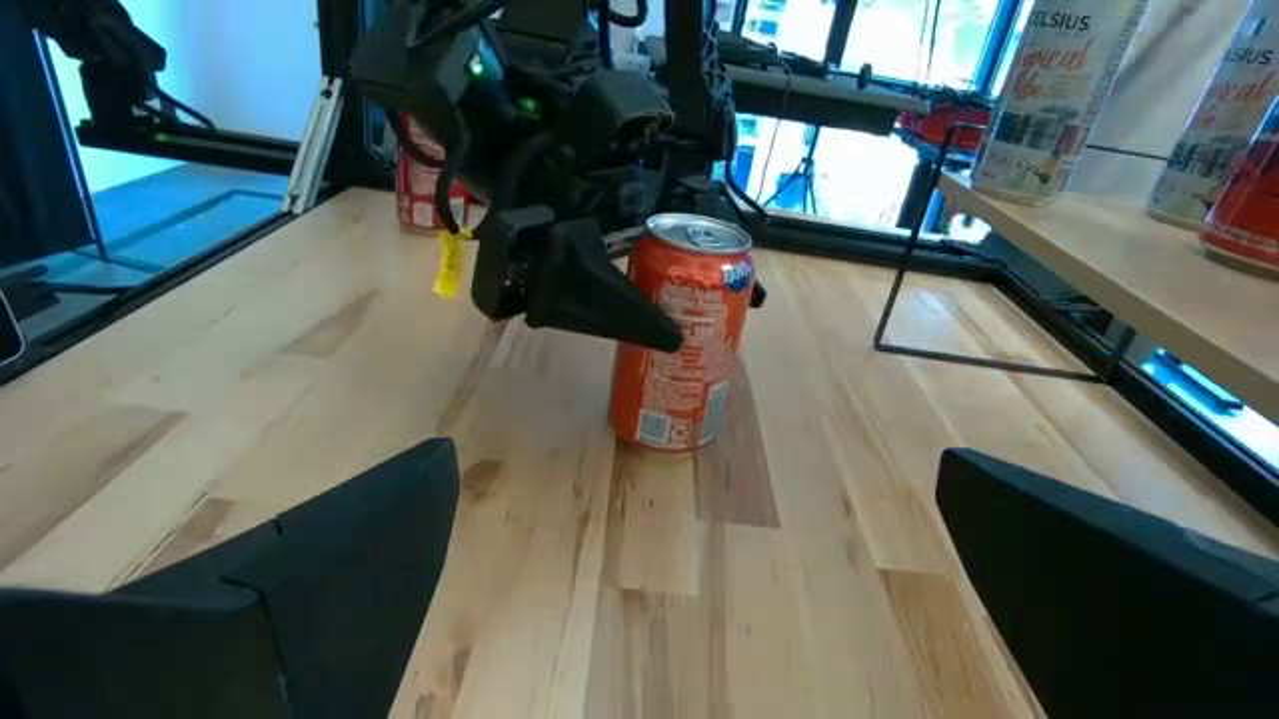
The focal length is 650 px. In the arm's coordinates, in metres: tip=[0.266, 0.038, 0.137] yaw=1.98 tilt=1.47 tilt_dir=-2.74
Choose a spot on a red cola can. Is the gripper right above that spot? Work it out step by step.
Red cola can: at (1242, 230)
Where the gripper would land: below the picture
Error right in the picture ~ 0.290 m
Error up in the picture ~ 0.235 m
Picture right, in the arm's axes = (cos(yaw), sin(yaw)) = (cos(1.98), sin(1.98)) = (-0.398, 0.917)
Picture up, in the arm's axes = (-sin(yaw), cos(yaw)) = (-0.917, -0.398)
Move = error right * picture right + error up * picture up = 0.290 * (-0.398, 0.917) + 0.235 * (-0.917, -0.398) = (-0.331, 0.172) m
Goal = tip + move = (0.266, 0.038) + (-0.331, 0.172) = (-0.065, 0.210) m
Length of the move = sqrt((-0.331)**2 + 0.172**2) = 0.373 m
Lined up (within 0.02 m)? 0.373 >= 0.02, so no
